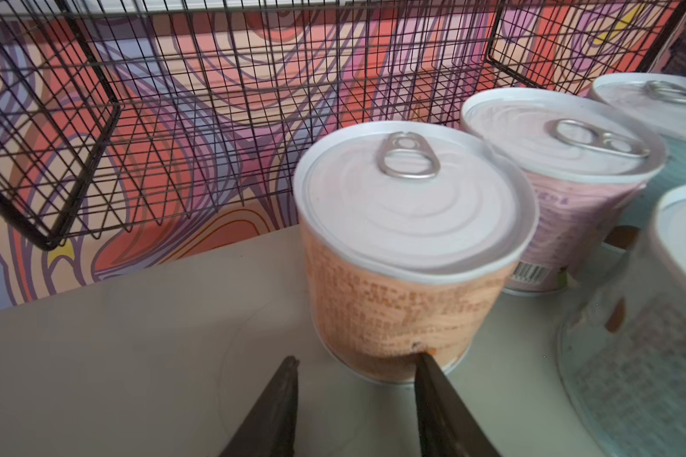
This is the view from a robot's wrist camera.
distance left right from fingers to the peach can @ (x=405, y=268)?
Right by 0.013 m
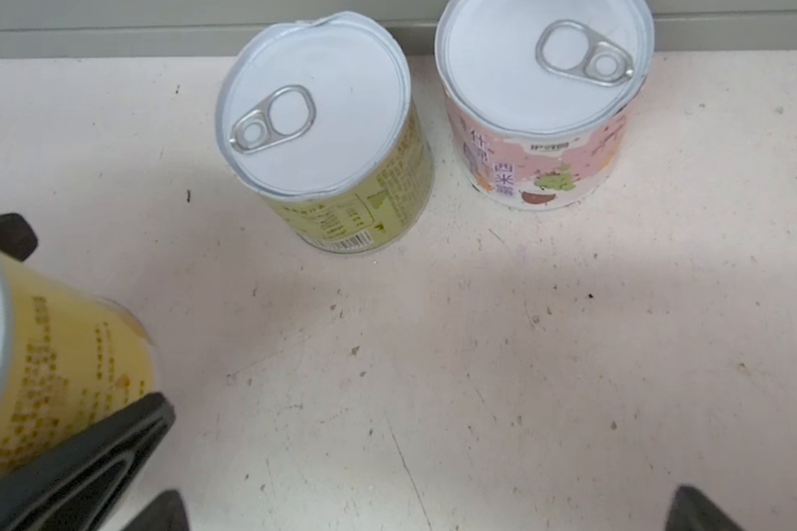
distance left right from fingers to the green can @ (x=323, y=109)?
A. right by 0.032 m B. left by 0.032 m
B
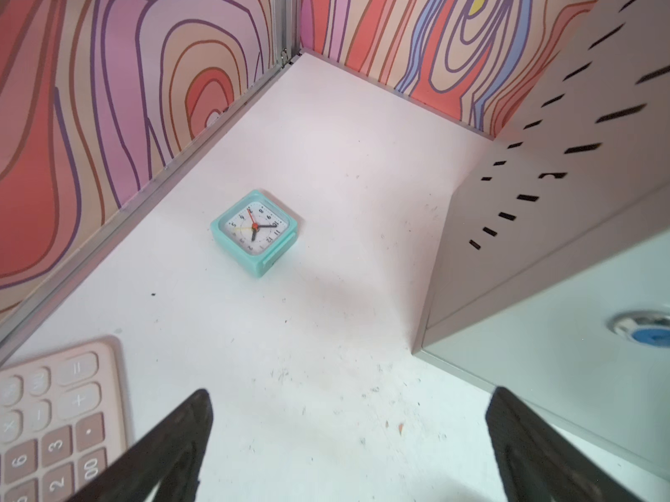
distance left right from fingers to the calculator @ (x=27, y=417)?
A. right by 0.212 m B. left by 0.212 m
B
